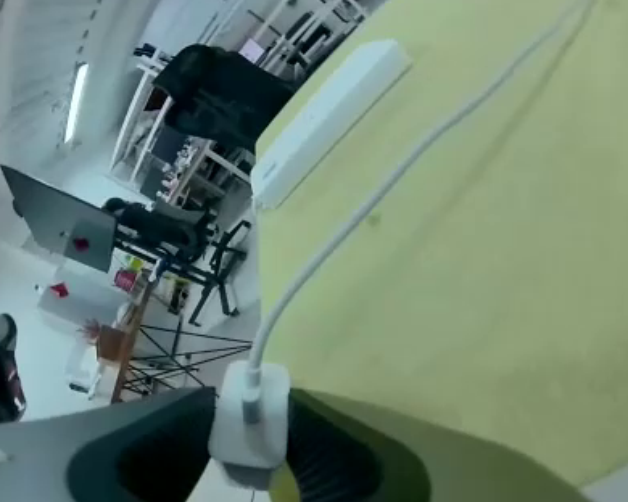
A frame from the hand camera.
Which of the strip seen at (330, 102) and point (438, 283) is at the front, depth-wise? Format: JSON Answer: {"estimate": "point (438, 283)"}
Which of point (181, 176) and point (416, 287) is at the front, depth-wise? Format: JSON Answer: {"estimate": "point (416, 287)"}
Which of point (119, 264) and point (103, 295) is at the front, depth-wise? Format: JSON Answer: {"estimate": "point (103, 295)"}
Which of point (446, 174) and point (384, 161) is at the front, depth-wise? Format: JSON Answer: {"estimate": "point (446, 174)"}
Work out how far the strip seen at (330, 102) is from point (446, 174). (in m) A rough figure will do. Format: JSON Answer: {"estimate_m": 0.15}
